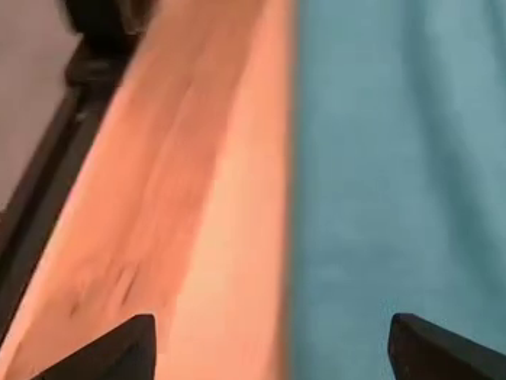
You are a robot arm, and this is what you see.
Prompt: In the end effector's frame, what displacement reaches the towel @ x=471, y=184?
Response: 85 millimeters to the right, 17 millimeters up, 91 millimeters forward

